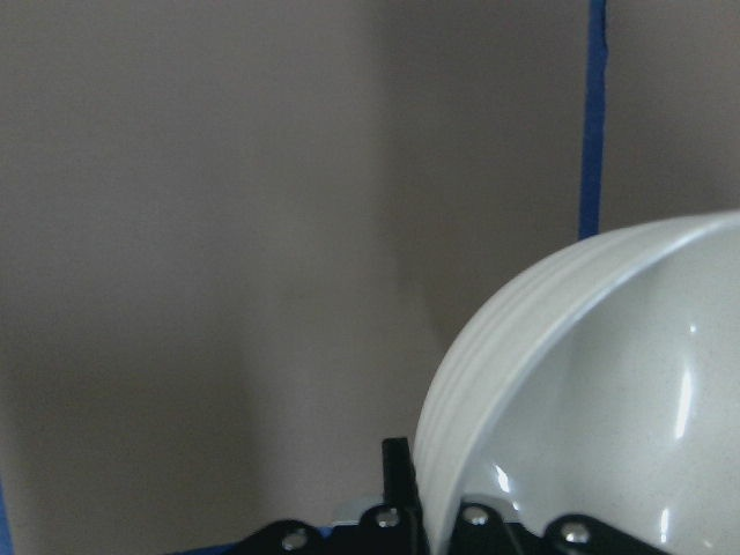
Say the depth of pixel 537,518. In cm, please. 18.5 cm, roughly.
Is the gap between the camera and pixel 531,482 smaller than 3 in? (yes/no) No
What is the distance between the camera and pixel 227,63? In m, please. 0.198 m from the camera.
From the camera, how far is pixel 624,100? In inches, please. I'd say 9.3 in.
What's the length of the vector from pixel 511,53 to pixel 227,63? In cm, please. Close to 11.4 cm.
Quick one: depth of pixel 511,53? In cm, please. It's roughly 22.1 cm from the lens.
